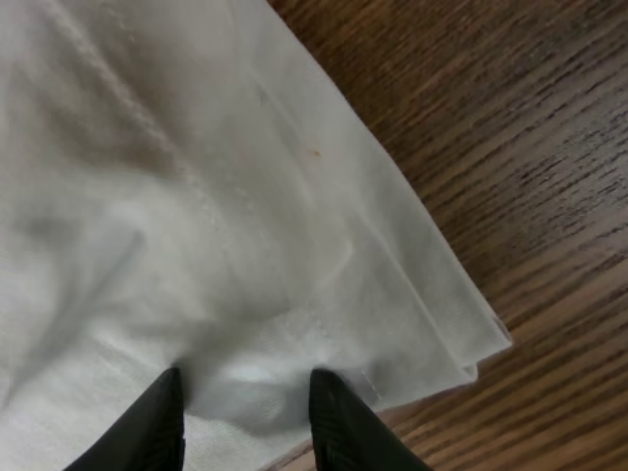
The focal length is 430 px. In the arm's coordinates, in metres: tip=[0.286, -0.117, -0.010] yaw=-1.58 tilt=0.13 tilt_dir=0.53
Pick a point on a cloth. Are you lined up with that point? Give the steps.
Cloth: pixel (134, 209)
Where the gripper would land: (256, 381)
Gap right in the image ≈ -0.025 m
Gap up in the image ≈ 0.040 m
Image right, in the arm's axes = (cos(yaw), sin(yaw)) = (cos(-1.58), sin(-1.58)) = (-0.009, -1.000)
Image up, in the arm's axes = (-sin(yaw), cos(yaw)) = (1.000, -0.009)
Move = gap right × image right + gap up × image up = -0.025 × (-0.009, -1.000) + 0.040 × (1.000, -0.009) = (0.040, 0.025) m
Goal = tip + move = (0.286, -0.117) + (0.040, 0.025) = (0.326, -0.092) m
Distance to move = √(0.040² + 0.025²) = 0.047 m
Lined up (within 0.02 m)? 0.047 ≥ 0.02, so no
